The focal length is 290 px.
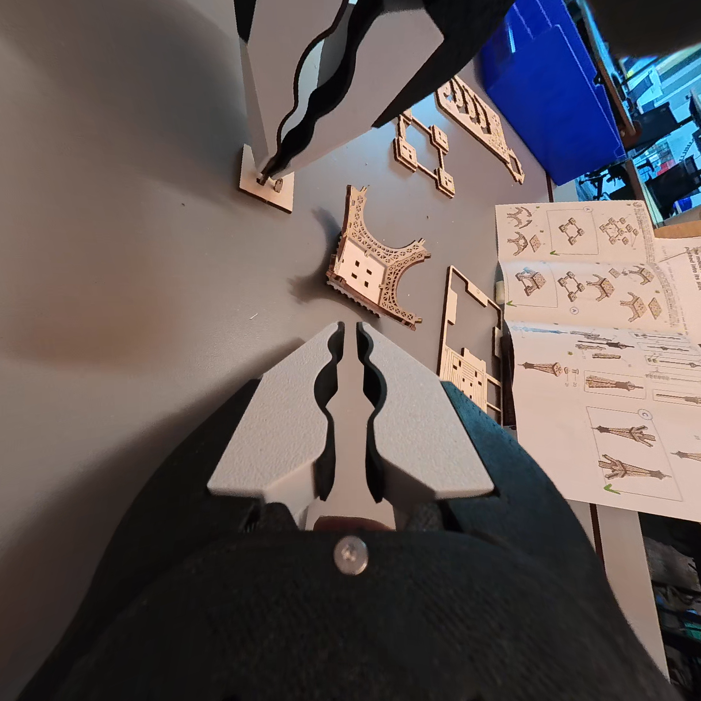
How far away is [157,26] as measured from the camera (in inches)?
6.28

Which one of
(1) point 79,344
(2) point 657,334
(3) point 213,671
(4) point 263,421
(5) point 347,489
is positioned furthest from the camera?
(2) point 657,334

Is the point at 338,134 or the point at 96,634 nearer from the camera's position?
the point at 96,634

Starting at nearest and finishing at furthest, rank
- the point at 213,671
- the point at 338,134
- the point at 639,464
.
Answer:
the point at 213,671
the point at 338,134
the point at 639,464

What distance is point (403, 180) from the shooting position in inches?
10.62

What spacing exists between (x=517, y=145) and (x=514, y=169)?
0.305ft

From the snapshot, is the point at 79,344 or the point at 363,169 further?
the point at 363,169

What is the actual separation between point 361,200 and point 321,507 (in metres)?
0.183

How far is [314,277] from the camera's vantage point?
183 mm

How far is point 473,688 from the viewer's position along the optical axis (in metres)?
0.037

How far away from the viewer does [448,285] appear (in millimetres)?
267

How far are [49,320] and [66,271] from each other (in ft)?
0.066

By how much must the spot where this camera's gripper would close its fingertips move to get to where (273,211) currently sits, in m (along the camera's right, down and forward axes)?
(-0.046, -0.069, 0.024)

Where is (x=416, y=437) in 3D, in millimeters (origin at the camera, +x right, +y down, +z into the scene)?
(17, 22, 75)

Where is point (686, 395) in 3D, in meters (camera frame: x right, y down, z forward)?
(0.285, 0.039, 0.250)

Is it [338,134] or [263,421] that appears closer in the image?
[263,421]

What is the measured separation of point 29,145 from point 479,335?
1.018 feet

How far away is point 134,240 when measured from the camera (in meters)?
0.129

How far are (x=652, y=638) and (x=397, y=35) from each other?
62.8 centimetres

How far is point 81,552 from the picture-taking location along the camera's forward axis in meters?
0.098

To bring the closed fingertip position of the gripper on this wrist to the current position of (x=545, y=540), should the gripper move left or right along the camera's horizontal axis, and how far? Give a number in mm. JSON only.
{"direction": "right", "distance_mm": 37}

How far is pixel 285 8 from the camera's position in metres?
0.098

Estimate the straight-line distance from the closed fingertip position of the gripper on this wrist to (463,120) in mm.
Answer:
390

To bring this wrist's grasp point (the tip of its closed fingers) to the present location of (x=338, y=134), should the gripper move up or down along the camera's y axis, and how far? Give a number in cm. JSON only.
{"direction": "up", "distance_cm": 8.8}

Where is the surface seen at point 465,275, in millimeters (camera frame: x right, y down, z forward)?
(116, -75, 297)

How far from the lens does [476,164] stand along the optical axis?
38.0cm

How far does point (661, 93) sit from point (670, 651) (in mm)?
6827
